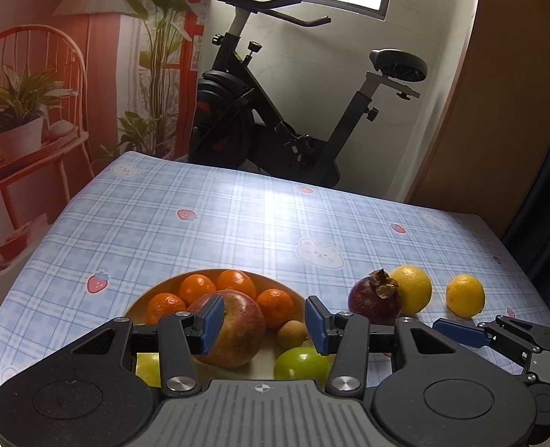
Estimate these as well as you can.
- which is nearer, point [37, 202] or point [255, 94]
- point [37, 202]
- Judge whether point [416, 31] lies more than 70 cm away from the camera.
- yes
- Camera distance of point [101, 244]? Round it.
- approximately 30 cm
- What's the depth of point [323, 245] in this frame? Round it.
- approximately 38 cm
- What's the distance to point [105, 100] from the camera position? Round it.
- approximately 65 cm
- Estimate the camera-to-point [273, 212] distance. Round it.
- approximately 42 cm
